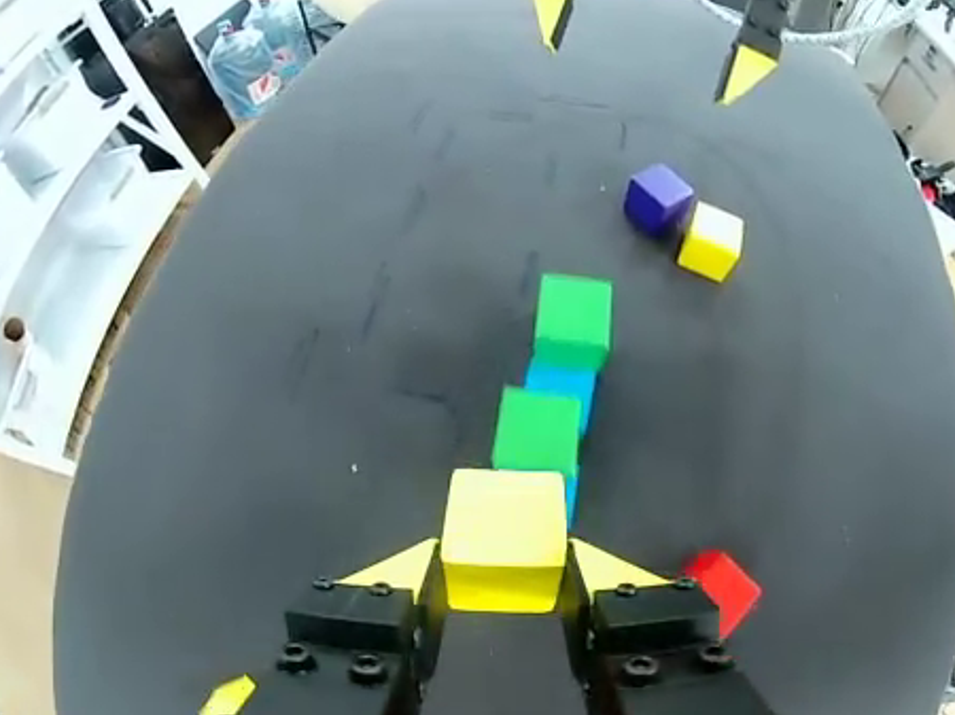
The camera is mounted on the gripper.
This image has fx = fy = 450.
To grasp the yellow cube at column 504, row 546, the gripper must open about 2.9 cm.
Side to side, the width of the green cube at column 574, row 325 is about 2.9 cm.
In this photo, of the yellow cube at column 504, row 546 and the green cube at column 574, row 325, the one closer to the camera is the yellow cube.
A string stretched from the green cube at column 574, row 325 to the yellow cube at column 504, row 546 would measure 10.4 cm.
